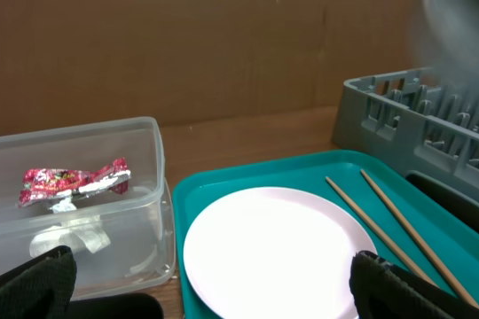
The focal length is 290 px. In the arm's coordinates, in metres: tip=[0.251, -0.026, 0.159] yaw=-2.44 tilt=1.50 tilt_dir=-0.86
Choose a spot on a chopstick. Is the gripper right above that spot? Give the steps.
Chopstick: pixel (439, 265)
Where the gripper would land: below the picture
Gap right in the picture ≈ 0.206 m
Gap up in the picture ≈ 0.119 m
Picture right, in the arm's axes = (cos(yaw), sin(yaw)) = (cos(-2.44), sin(-2.44)) = (-0.764, -0.645)
Picture up, in the arm's axes = (-sin(yaw), cos(yaw)) = (0.645, -0.764)
Move = gap right · picture right + gap up · picture up = 0.206 · (-0.764, -0.645) + 0.119 · (0.645, -0.764) = (-0.081, -0.224) m
Target = tip + move = (0.251, -0.026) + (-0.081, -0.224) = (0.170, -0.250) m
Distance to move = √((-0.081)² + (-0.224)²) = 0.238 m
Lined up (within 0.02 m)? 0.238 ≥ 0.02, so no
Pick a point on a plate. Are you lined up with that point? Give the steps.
Plate: pixel (273, 242)
Where the gripper would land: below the picture
Gap right in the picture ≈ 0.056 m
Gap up in the picture ≈ 0.159 m
Picture right, in the arm's axes = (cos(yaw), sin(yaw)) = (cos(-2.44), sin(-2.44)) = (-0.764, -0.645)
Picture up, in the arm's axes = (-sin(yaw), cos(yaw)) = (0.645, -0.764)
Move = gap right · picture right + gap up · picture up = 0.056 · (-0.764, -0.645) + 0.159 · (0.645, -0.764) = (0.060, -0.158) m
Target = tip + move = (0.251, -0.026) + (0.060, -0.158) = (0.311, -0.184) m
Distance to move = √(0.060² + (-0.158)²) = 0.169 m
Lined up (within 0.02 m)? 0.169 ≥ 0.02, so no
